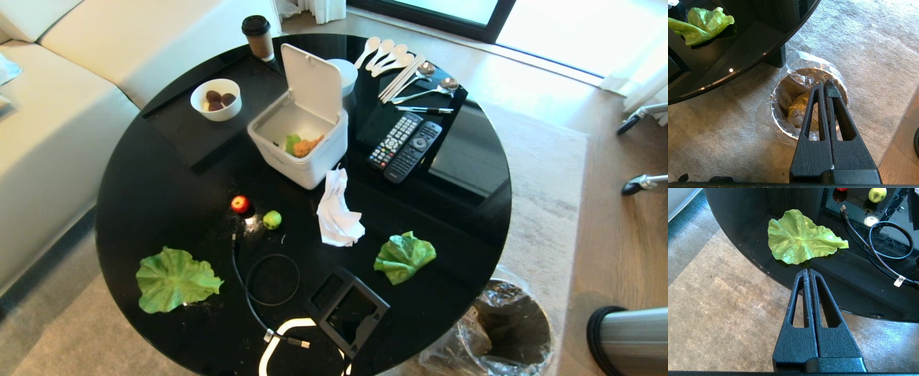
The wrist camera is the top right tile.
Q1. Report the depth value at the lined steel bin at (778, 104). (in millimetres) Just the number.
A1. 486

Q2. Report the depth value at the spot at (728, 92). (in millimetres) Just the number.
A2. 808

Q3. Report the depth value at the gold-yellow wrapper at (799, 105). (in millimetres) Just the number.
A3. 575

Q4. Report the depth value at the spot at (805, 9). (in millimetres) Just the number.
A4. 370

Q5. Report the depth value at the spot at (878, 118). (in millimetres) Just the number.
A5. 682

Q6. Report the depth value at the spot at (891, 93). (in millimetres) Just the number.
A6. 707

